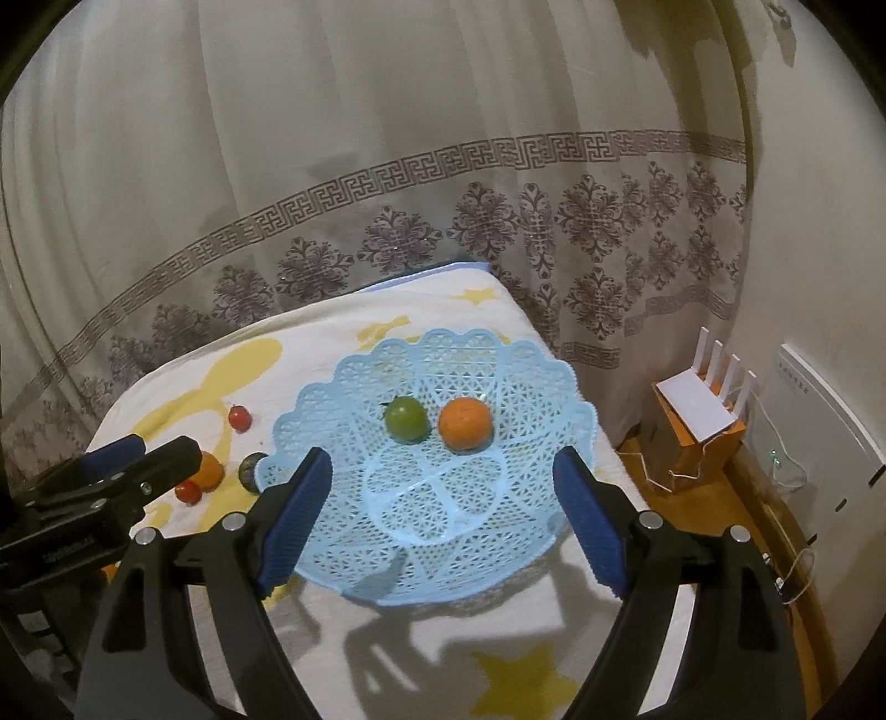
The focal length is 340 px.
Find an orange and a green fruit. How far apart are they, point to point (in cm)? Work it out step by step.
Orange: pixel (465, 421), depth ≈ 23.2 cm
Green fruit: pixel (404, 414), depth ≈ 25.2 cm
Difference in the image plane ≈ 4.4 cm
Depth difference = 25.2 − 23.2 = 2.0 cm
Straight-line distance = √(difference in the image plane² + depth difference²) = √(4.4² + 2.0²) = 4.8 cm
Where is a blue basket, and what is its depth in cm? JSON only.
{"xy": [413, 523], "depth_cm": 20.4}
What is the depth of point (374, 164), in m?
0.462
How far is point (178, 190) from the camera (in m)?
0.396
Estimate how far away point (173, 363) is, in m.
0.505
